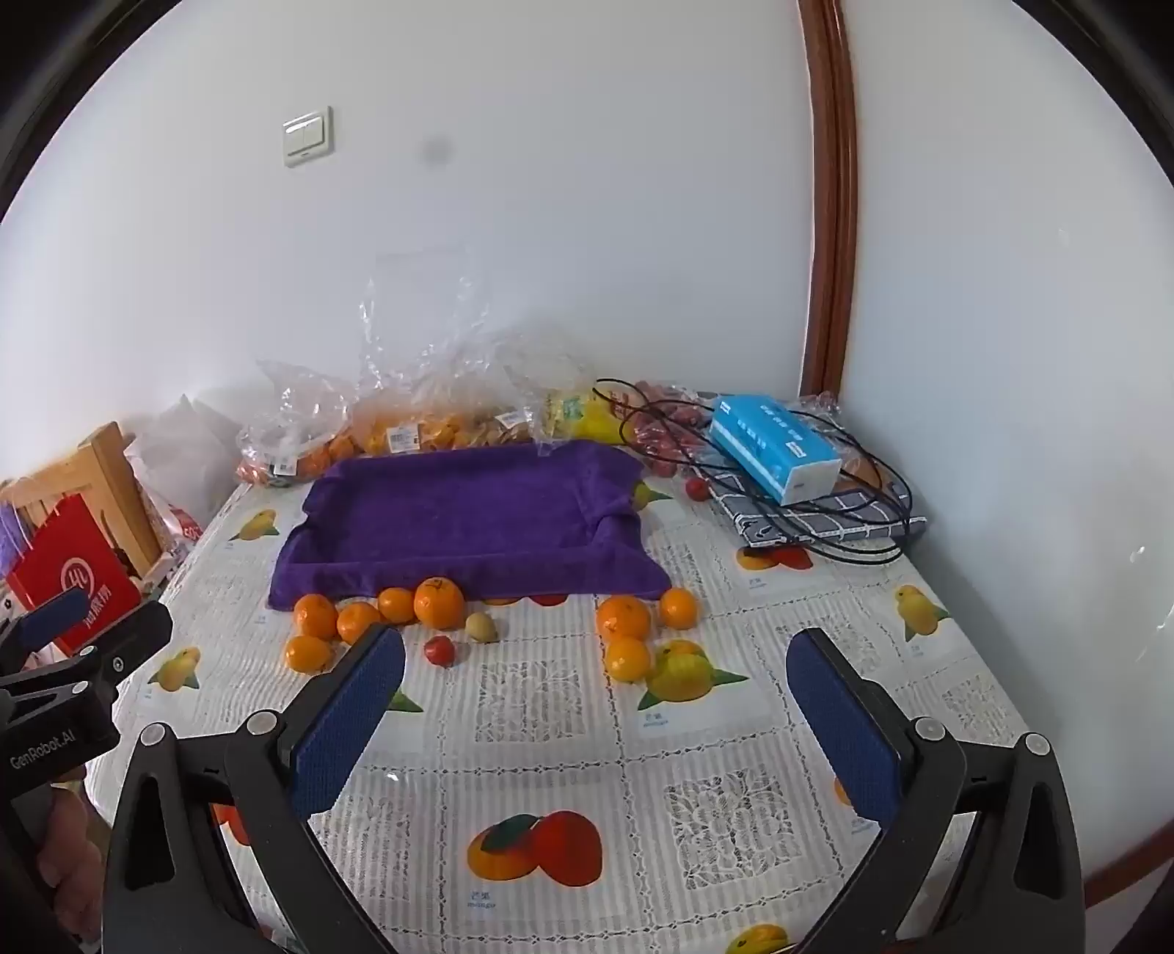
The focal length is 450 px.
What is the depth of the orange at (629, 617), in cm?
34.4
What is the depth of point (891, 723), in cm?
6.3
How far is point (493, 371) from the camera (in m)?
0.499
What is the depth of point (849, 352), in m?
0.613
